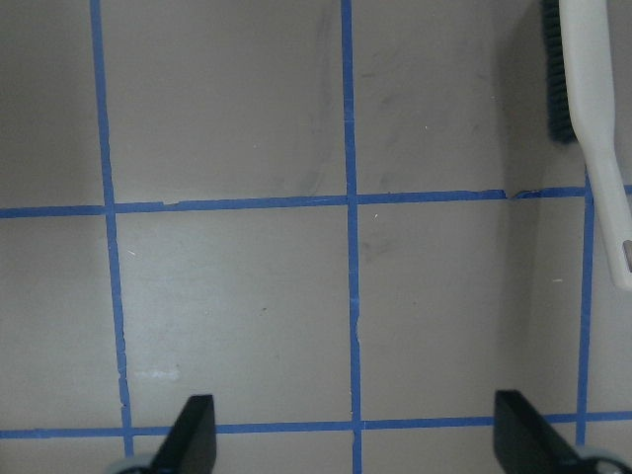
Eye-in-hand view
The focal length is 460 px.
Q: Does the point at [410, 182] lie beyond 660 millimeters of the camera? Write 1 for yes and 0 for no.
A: 0
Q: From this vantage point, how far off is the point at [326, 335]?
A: 474 millimeters.
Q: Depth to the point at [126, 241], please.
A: 463 millimeters.
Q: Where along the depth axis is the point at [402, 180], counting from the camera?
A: 454 millimeters.
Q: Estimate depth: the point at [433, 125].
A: 448 millimeters.
